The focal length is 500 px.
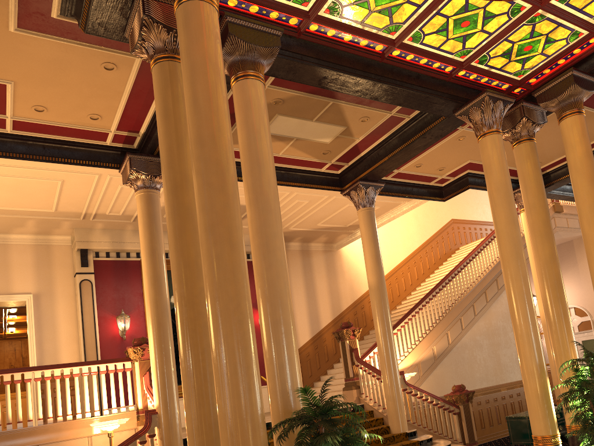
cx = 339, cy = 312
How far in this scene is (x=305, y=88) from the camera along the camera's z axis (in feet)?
23.4

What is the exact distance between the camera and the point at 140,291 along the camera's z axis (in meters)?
12.2

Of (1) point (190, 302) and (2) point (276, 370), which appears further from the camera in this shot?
(2) point (276, 370)

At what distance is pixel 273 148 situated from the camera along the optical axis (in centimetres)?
876

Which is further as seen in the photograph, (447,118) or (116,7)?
(447,118)

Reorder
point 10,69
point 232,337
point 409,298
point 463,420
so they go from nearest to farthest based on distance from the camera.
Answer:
1. point 232,337
2. point 10,69
3. point 463,420
4. point 409,298

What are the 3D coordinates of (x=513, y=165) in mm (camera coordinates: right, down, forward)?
(3906, -3283, 11265)

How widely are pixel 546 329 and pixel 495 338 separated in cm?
213

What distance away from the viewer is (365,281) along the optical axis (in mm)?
16335

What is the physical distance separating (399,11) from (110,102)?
3917 mm

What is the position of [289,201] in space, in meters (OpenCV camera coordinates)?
(-1.14, -2.57, 11.69)

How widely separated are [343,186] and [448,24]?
4.44 m

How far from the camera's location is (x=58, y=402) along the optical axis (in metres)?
7.74

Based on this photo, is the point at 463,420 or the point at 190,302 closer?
the point at 190,302

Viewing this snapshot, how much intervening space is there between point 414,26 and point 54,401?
10.1 m

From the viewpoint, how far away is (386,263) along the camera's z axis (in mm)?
16967

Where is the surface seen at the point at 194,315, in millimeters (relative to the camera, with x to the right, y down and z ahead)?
(-1270, 19, 4488)

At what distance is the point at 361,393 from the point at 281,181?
461 centimetres

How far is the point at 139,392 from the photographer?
8.31 meters

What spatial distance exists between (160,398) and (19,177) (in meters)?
4.76

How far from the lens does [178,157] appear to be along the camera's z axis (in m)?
4.68

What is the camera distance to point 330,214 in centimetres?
1303

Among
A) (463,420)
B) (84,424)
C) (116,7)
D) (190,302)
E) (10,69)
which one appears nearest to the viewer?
(190,302)
